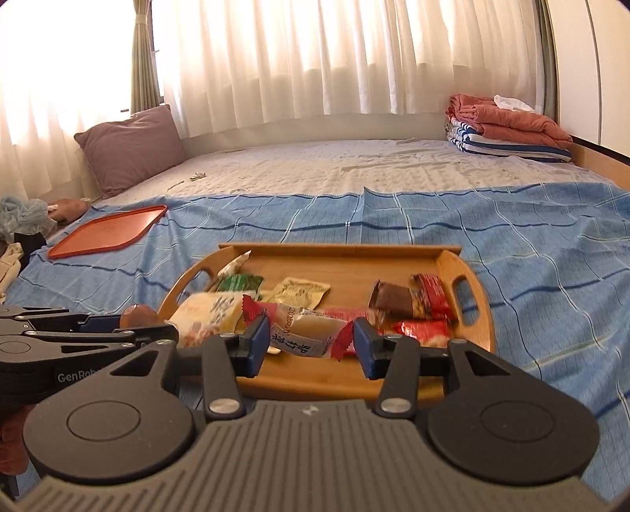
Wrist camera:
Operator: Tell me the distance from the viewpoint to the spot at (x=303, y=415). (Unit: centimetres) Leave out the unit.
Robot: 5.4
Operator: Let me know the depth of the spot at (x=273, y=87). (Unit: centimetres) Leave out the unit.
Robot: 137.6
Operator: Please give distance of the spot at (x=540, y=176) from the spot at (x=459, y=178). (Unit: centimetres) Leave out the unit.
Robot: 32.3
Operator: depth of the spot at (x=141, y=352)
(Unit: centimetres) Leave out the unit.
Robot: 7.7
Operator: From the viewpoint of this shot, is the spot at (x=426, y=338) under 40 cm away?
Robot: yes
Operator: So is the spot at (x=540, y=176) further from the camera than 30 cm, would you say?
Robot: yes
